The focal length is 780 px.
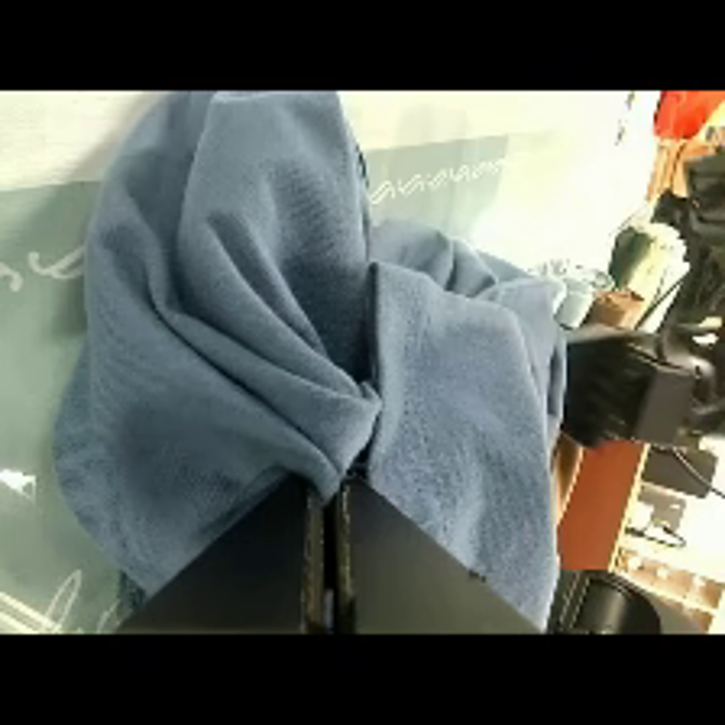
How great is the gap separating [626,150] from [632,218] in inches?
10.88

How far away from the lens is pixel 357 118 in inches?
12.16

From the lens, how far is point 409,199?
0.379m

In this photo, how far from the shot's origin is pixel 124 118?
0.197m

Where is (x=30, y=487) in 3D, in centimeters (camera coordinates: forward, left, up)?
(20.3, 8.0, -2.9)

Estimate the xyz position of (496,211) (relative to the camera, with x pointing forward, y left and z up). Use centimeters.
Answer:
(52.5, -10.7, 11.0)

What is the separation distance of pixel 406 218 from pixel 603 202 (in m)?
0.620

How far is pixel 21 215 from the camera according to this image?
0.582ft

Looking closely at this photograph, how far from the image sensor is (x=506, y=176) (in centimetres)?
52.1

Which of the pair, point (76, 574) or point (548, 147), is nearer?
point (76, 574)

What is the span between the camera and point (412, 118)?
1.170 feet

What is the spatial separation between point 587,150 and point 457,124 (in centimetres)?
38.8

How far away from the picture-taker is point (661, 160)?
1.337 metres

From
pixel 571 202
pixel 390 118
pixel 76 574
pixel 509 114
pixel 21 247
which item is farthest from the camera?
pixel 571 202

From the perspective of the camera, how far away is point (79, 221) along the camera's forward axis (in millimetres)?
194

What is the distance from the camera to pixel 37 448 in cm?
20.2

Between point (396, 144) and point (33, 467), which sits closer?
point (33, 467)

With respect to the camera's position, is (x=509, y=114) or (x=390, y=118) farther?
(x=509, y=114)

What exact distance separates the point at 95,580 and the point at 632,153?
0.992 metres

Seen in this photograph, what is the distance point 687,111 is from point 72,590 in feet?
4.231

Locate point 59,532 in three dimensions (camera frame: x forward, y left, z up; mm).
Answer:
(218, 78, -44)

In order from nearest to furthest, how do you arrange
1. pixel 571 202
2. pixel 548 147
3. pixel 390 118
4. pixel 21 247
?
pixel 21 247 < pixel 390 118 < pixel 548 147 < pixel 571 202

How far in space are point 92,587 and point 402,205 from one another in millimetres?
228
